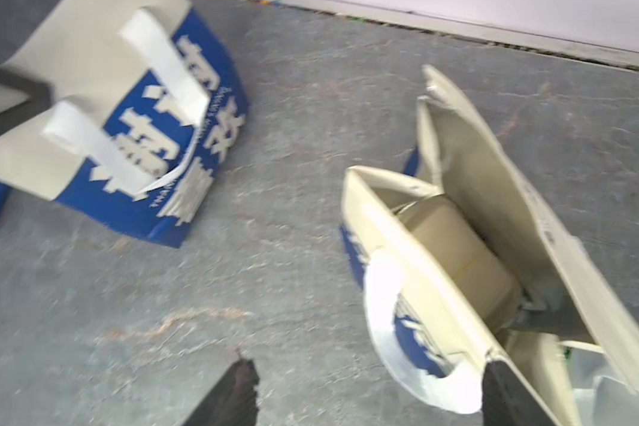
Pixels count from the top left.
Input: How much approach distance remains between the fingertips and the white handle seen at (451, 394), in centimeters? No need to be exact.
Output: Close to 13 cm.
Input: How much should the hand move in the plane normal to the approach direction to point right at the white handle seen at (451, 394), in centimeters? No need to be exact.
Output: The alignment correction needed for the white handle seen at (451, 394) in the gripper's own frame is 6 cm right and 18 cm down.
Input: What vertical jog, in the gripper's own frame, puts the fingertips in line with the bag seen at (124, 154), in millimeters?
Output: For the arm to point straight at the bag seen at (124, 154), its up/down shift in the gripper frame is 65 mm down.
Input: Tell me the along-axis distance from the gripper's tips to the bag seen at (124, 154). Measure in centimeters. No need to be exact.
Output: Around 25 cm forward.
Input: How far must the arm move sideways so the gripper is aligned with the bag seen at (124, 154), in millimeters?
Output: 211 mm left to line up with the bag seen at (124, 154).
